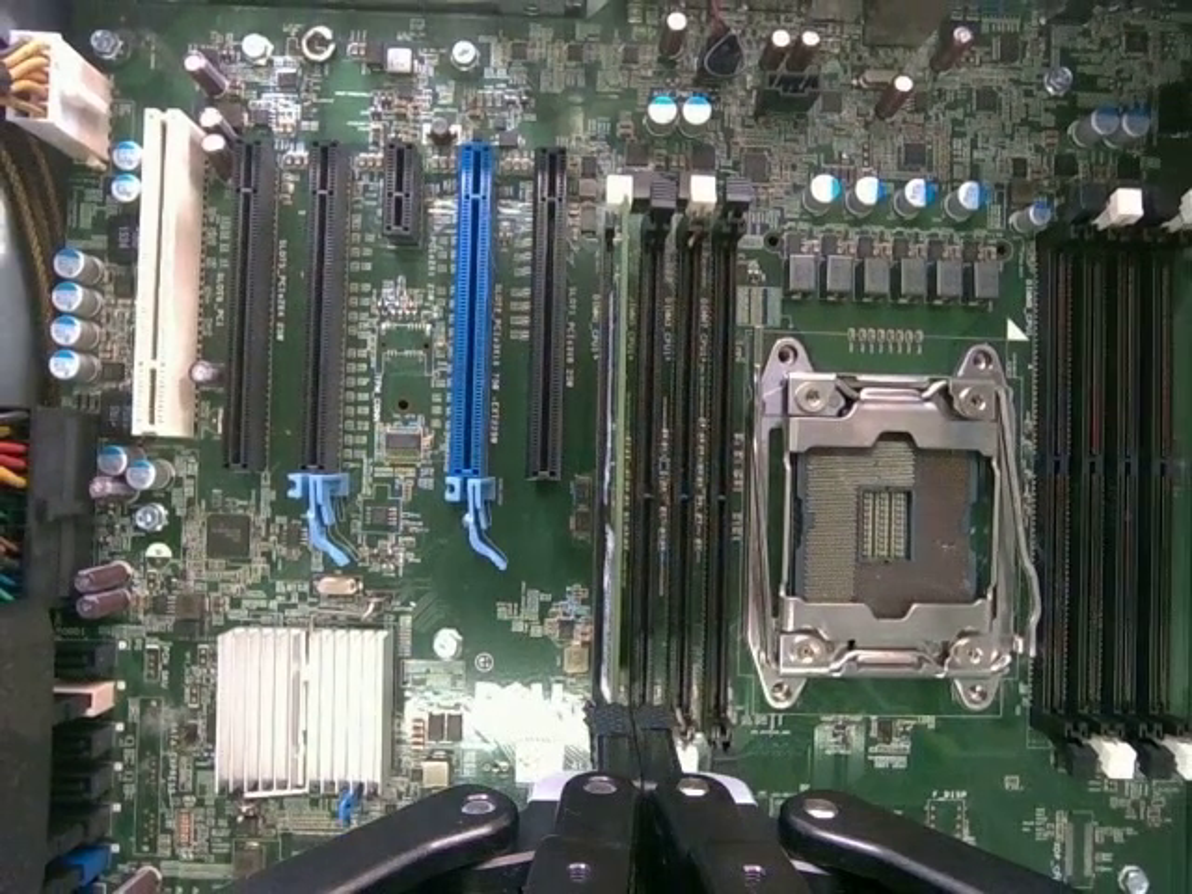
<question>With the gripper opened to 1.9 cm, will the heatsink at (x=304, y=697) fit between the fingers? Return a boolean.</question>
<answer>false</answer>
<question>What distance is there between the motherboard at (x=710, y=364) and the heatsink at (x=304, y=697)? In cm, please. A rough figure will do. Just the number.</question>
<answer>14</answer>
<question>For this image, determine the depth of the CPU socket at (x=887, y=526). In cm, please. A rough figure will do. Just the number.</question>
<answer>20</answer>
<question>Checking: how far is the motherboard at (x=710, y=364) from my camera right now? In cm, please. A rough figure will do. Just the number.</question>
<answer>21</answer>
